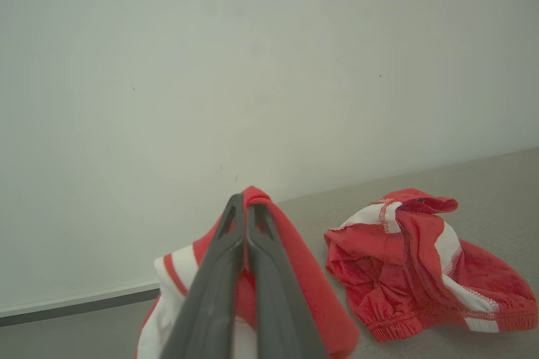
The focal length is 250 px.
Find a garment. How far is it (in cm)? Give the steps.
Location: (424, 280)
Endpoints: (423, 192), (434, 325)
Size in the image = √((434 − 423)² + (325 − 192)²) = 133 px
Real size ≈ 12.4 cm
Depth = focal length × real size / size in the image = 250 × 12.4 / 133 = 23.3 cm
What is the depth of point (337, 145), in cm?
61.0
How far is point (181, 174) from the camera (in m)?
0.599
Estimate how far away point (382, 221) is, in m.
0.246
